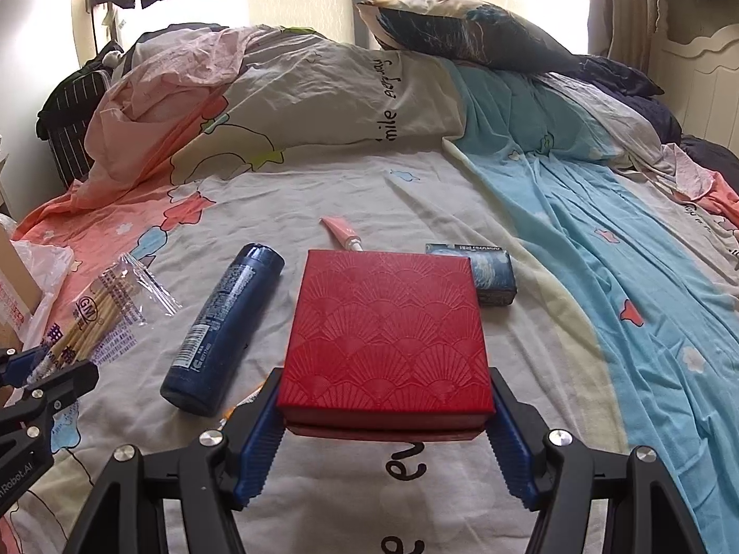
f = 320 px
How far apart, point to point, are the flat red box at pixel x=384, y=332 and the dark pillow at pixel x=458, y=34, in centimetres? Around 55.9 centimetres
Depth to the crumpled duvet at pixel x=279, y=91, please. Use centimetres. Around 38.6 centimetres
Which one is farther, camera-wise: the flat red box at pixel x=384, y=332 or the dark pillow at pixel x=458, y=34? The dark pillow
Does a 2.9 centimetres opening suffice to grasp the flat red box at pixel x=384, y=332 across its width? Nope
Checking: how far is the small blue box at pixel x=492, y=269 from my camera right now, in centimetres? Around 21.7 centimetres
